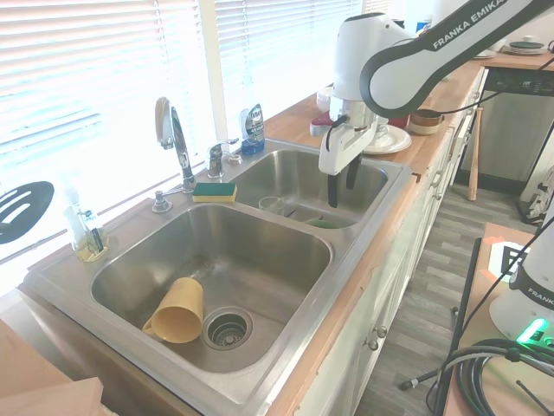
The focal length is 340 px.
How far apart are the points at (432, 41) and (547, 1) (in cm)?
12.2
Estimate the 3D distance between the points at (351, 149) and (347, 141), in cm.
2.6
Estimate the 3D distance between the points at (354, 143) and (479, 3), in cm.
29.5
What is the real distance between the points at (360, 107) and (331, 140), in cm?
7.8
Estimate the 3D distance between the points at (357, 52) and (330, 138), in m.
0.143
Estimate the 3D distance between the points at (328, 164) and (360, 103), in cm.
11.9
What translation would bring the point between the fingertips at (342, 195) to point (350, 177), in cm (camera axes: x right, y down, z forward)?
2.0, -4.2, 1.5
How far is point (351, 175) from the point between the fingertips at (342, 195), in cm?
5.1
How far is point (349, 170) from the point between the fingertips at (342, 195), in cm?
5.9
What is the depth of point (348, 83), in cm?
59.2
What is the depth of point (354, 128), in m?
0.641
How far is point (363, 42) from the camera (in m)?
0.550
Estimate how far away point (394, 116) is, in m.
0.517
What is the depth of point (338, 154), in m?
0.613
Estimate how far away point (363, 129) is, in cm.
64.8
